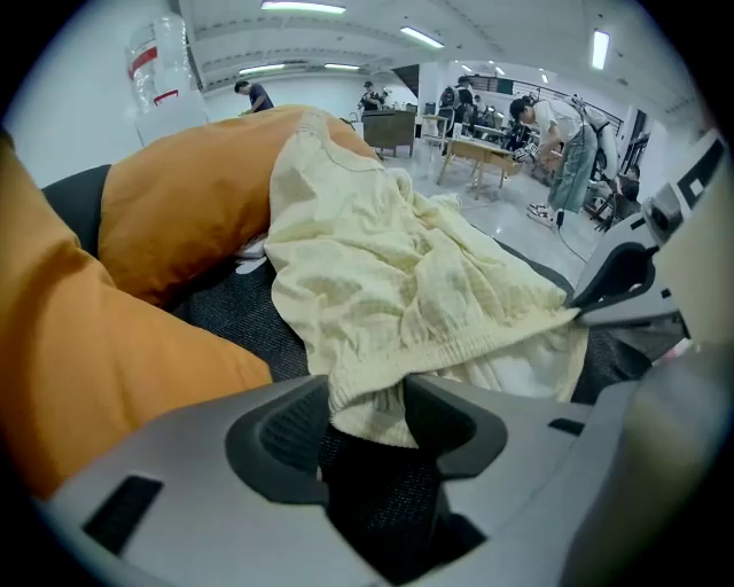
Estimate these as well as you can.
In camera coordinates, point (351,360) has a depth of 0.102 m.
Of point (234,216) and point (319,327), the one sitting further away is point (234,216).
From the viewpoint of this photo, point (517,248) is 0.934 m away.
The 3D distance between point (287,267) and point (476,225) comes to 1.345 m.
